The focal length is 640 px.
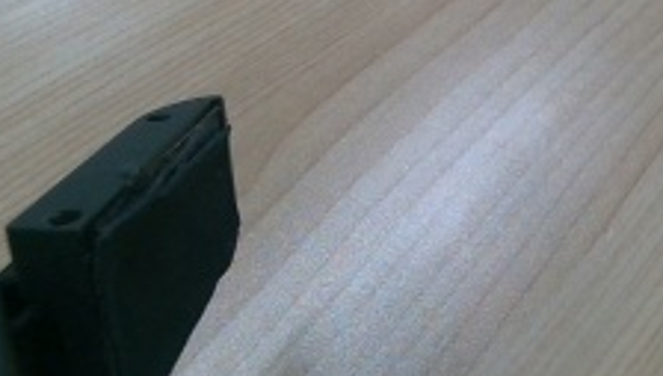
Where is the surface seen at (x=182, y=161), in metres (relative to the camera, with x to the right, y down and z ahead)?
(-0.019, -0.004, 0.089)

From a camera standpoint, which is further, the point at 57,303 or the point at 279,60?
the point at 279,60

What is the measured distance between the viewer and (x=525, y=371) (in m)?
0.136

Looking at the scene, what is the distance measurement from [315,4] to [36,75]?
0.248 ft

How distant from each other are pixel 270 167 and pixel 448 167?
4.4 cm

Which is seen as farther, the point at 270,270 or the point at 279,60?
the point at 279,60

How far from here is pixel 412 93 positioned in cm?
17.3

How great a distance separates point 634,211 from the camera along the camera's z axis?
151mm

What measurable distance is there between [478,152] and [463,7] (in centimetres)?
5.1

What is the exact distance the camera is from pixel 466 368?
13.7 centimetres

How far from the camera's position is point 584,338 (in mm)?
138

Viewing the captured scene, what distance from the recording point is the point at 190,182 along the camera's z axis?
0.296ft

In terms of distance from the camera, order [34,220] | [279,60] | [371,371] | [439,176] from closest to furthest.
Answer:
[34,220] < [371,371] < [439,176] < [279,60]

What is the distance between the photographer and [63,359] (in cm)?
7.8

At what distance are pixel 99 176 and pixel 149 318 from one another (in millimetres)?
18

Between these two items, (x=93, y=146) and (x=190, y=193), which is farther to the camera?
(x=93, y=146)

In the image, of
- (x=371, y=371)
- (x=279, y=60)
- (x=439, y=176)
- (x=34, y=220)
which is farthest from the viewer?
(x=279, y=60)

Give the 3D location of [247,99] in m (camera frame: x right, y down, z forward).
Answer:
(-0.021, -0.024, 0.175)

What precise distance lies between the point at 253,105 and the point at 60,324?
4.11 inches

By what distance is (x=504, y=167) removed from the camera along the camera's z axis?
160mm

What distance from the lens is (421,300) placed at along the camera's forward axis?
5.71 inches

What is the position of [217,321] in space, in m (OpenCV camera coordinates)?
(-0.023, 0.028, 0.147)

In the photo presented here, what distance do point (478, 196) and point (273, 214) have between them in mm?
49
